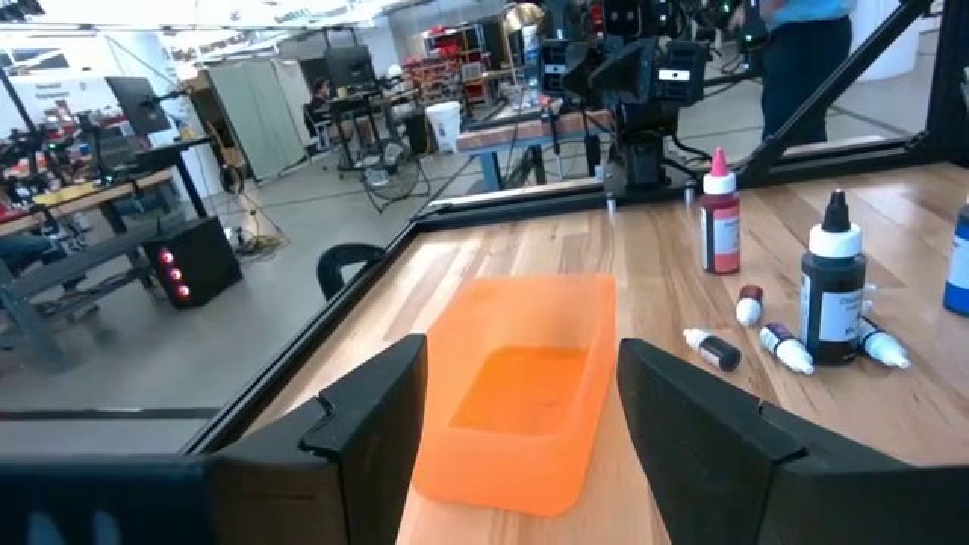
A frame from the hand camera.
Input: In a camera frame with z pointing forward, is the z-offset from the red bottle at [721, 199] to the black-tipped bottle at [833, 262] positive or negative?
Output: negative
Input: Were the two exactly the same model, which would appear tinier in this gripper's view, the black-tipped bottle at [833, 262] or the red bottle at [721, 199]?
Output: the red bottle
Input: If the gripper moved right, as seen from its wrist camera, would that carry it toward the black-tipped bottle at [833, 262]?
Output: yes
Input: Is the black-tipped bottle at [833, 262]'s pixel x-coordinate greater than half the image width?
Output: yes
